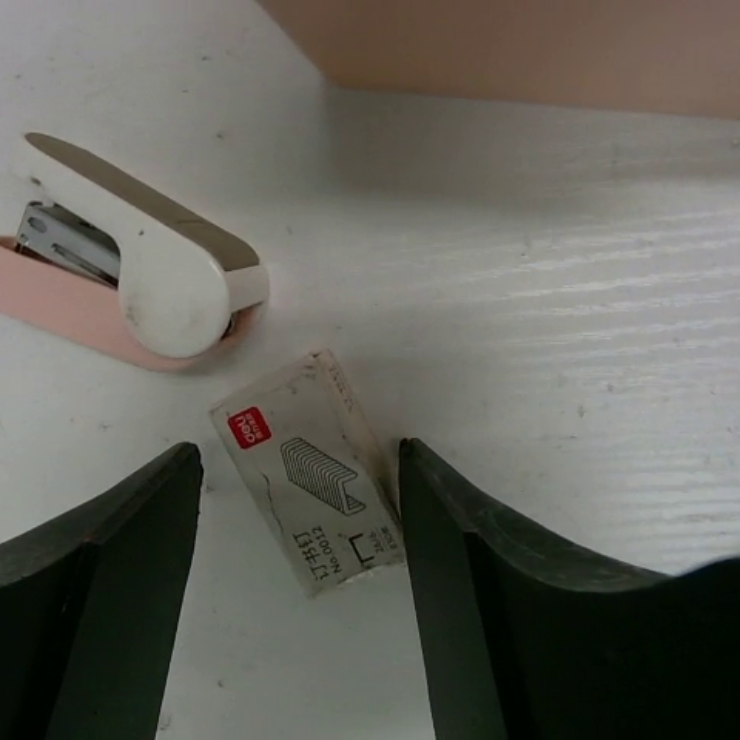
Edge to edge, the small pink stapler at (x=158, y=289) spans 4.0 cm.
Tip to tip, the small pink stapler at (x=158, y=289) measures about 5.8 cm.
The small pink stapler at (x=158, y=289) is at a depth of 12.9 cm.
